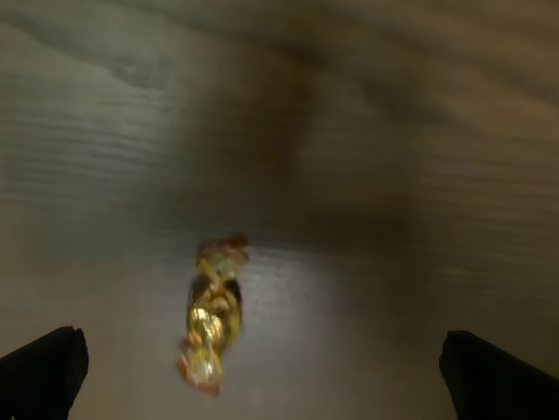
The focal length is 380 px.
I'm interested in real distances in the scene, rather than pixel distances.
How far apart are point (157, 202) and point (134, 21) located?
0.061 meters

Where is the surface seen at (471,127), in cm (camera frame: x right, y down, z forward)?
(6.8, -2.9, 13.8)

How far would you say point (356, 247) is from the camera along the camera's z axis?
0.148m

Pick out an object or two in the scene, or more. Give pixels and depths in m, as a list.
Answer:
- gold foil-wrapped candy [213, 314]: 0.136 m

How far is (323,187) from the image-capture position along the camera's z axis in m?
0.140

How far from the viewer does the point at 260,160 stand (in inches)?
5.37

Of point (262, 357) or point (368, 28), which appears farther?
point (262, 357)

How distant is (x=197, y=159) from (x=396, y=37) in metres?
0.079

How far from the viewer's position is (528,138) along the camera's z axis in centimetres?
14.0

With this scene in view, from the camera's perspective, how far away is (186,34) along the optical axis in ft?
0.408

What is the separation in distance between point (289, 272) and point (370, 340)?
0.152 ft

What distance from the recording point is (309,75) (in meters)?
0.130

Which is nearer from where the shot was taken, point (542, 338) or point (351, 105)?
point (351, 105)

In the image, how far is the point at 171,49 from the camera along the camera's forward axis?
125 mm

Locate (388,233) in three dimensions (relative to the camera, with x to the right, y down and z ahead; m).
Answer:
(0.042, 0.009, 0.147)

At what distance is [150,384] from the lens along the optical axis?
15.9 cm

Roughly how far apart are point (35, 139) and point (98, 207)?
3.1 centimetres
